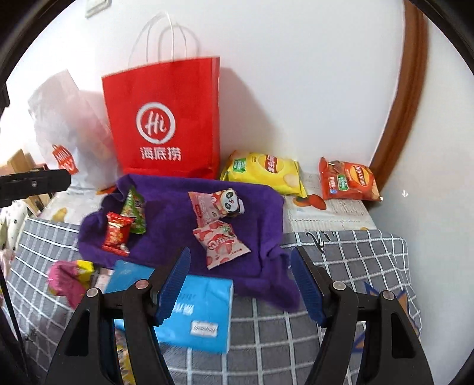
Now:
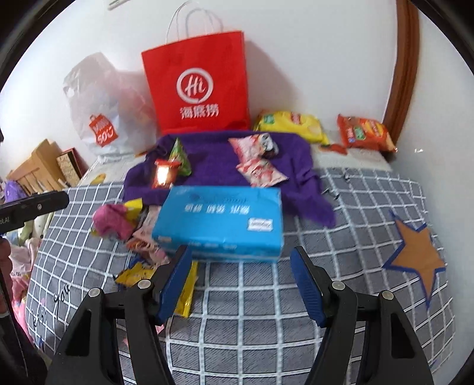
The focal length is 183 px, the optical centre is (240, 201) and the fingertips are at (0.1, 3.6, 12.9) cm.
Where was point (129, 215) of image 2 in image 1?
[81, 277]
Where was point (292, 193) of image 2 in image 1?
[250, 279]
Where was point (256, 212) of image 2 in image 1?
[201, 312]
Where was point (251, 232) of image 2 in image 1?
[194, 336]
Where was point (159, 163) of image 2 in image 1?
[111, 217]
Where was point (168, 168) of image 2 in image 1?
[120, 227]
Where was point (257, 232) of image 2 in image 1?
[201, 338]
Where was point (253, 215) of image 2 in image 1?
[197, 317]
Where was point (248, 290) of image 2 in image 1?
[196, 373]
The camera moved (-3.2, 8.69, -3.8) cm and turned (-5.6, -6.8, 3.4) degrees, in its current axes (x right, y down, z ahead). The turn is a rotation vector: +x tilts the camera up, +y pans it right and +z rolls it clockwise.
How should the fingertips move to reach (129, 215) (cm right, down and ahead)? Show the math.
Same point in image 1: (81, 277)
Lens distortion: too large to triangulate
Estimated depth: about 25.2 cm
Right of the camera: about -17.7 cm
Down from the camera: about 2.2 cm
Offset = (right, down, depth) - fingertips = (-17.7, 2.2, 25.2) - (0.1, 3.6, 12.9) = (-17.8, -1.4, 12.3) cm
Between the fingers? no
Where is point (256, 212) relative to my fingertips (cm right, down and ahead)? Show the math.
Same point in image 1: (201, 312)
Lens distortion: too large to triangulate
Estimated depth: about 20.9 cm
Right of the camera = (x - centre x) * depth / focal length = (256 - 240) * 20.9 / 183 = 1.8 cm
Down from the camera = (y - centre y) * depth / focal length = (212 - 201) * 20.9 / 183 = 1.3 cm
Offset = (right, down, depth) - fingertips = (1.8, 1.3, 20.9) - (0.1, 3.6, 12.9) = (1.7, -2.3, 8.0) cm
Between the fingers? no
